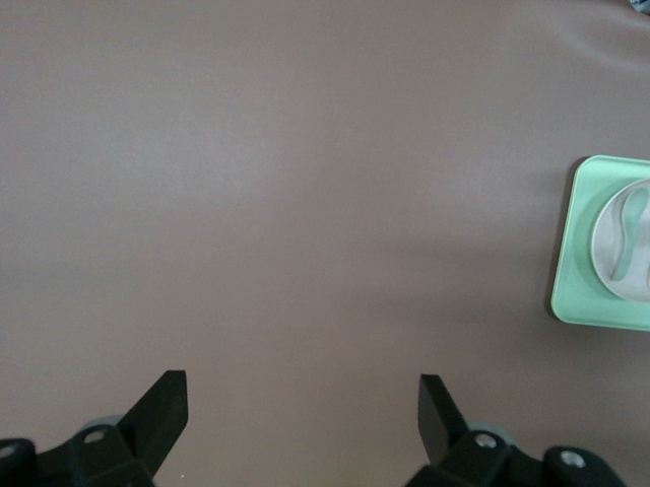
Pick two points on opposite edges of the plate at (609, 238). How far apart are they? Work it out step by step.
Real size ~ 16.5 cm
Edge pixels: (620, 190), (620, 297)
Size in the image = 297 - 190 = 107 px
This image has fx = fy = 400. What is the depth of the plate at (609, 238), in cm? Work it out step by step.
Distance from the camera = focal length * real size / size in the image = 400 * 16.5 / 107 = 61.7 cm
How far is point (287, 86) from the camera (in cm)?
57.8
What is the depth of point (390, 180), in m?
0.599
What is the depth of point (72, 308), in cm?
60.6
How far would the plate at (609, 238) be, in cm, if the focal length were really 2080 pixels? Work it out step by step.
Distance from the camera = focal length * real size / size in the image = 2080 * 16.5 / 107 = 320.7 cm
